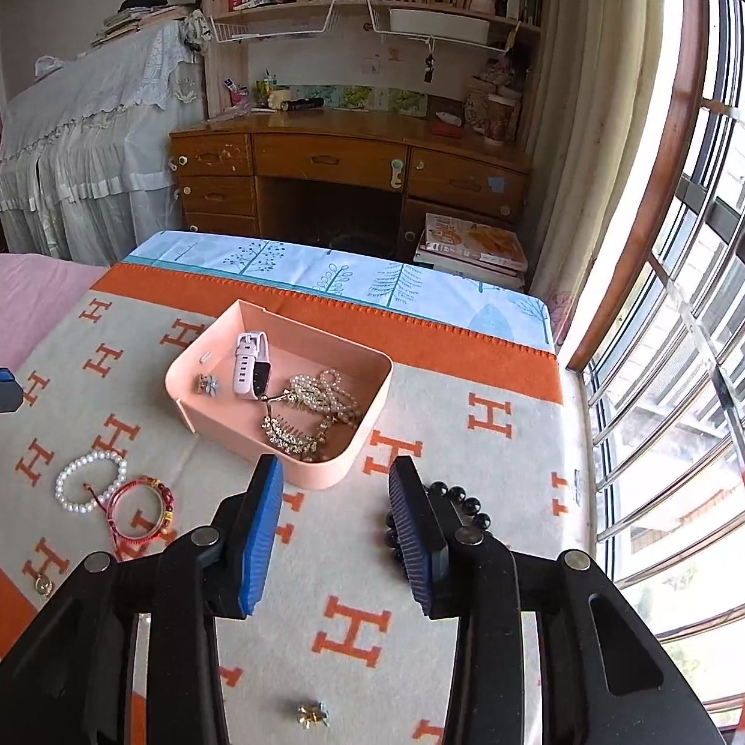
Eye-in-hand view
Query: Moving the white watch the least distance sideways to touch a side border, which border, right or left, would it touch? Answer in JSON.
Result: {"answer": "left"}
Query: Pushing the white watch rightward: does that bring it nearer the image centre? Answer in JSON.
Result: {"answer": "yes"}
